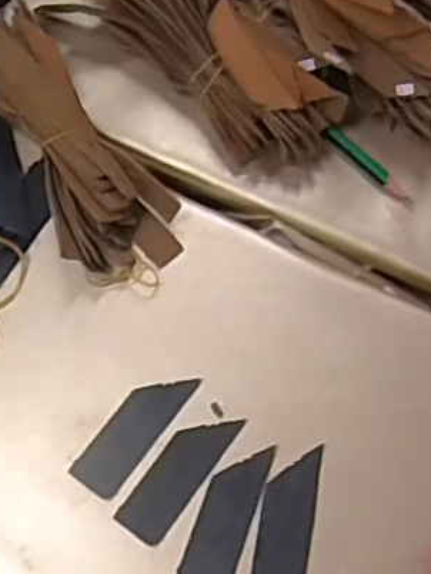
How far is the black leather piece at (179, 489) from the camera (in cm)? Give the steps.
Endpoints: (239, 420), (148, 545)
Real size: about 6.8 cm
Apparent size = sqrt((239 - 148)^2 + (545 - 420)^2) = 155 px
Focal length: about 820 px
Distance from the camera = focal length * real size / apparent size = 820 * 6.8 / 155 = 36.0 cm
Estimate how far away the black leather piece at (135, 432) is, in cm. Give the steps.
Endpoints: (195, 378), (101, 498)
Real size: about 6.8 cm
Apparent size = sqrt((195 - 101)^2 + (498 - 378)^2) = 152 px
Distance from the camera = focal length * real size / apparent size = 820 * 6.8 / 152 = 36.7 cm
